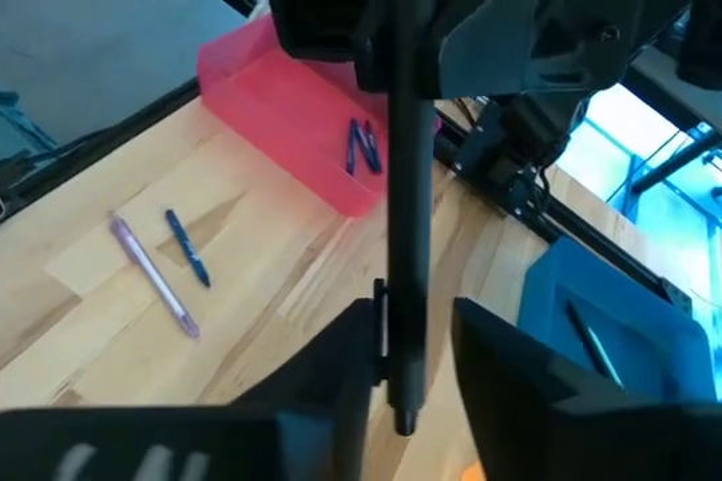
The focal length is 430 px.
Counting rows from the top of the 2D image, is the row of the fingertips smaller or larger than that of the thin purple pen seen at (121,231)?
larger

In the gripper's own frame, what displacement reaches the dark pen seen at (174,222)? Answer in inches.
8.2 inches to the left, then 2.9 inches down, then 11.9 inches forward

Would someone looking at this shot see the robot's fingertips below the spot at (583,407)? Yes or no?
no

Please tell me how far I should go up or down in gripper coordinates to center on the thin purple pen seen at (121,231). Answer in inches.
2.9 inches down

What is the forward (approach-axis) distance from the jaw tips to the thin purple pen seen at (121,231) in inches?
10.9 inches

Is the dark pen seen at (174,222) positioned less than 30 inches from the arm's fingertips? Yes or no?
yes

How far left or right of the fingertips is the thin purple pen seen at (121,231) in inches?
9.7 inches to the left

